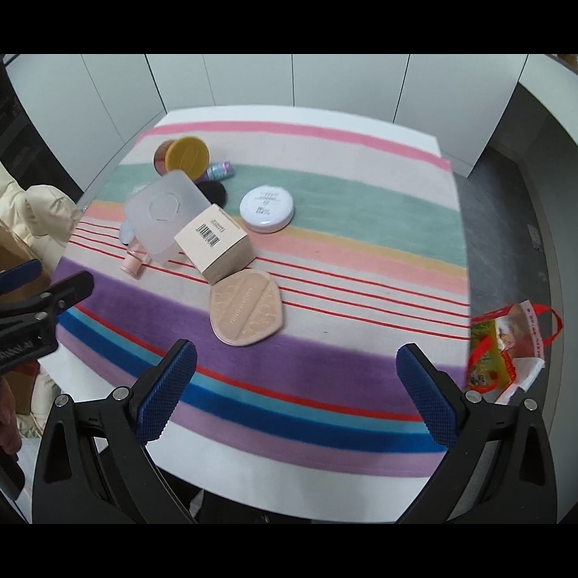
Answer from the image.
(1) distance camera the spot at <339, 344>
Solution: 20.1 cm.
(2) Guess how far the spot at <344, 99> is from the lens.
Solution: 78.4 cm.
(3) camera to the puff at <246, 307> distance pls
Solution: 19.9 cm.
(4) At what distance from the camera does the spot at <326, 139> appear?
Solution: 29.7 cm.
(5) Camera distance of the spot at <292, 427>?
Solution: 17.8 cm.
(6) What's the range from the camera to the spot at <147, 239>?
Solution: 20.2 cm.
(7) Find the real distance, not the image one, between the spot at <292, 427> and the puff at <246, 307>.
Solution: 10.8 cm.
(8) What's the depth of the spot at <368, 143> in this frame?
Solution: 29.3 cm.
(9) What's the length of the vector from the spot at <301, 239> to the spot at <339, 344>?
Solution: 10.9 cm.
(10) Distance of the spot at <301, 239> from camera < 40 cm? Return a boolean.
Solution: True
